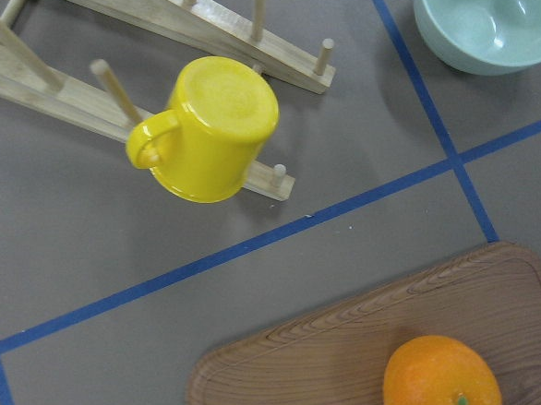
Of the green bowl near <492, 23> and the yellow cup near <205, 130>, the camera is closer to the yellow cup.
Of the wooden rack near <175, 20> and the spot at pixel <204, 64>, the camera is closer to the spot at pixel <204, 64>.
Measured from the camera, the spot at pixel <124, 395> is 32.0 cm away.
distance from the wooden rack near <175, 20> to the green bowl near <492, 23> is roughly 27.9 cm
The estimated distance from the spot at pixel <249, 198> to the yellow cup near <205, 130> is 12.0 cm.
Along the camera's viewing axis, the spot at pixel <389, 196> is 36.1 cm out.
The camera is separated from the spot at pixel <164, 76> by 36.6 cm.
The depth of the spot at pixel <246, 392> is 31.4 cm.
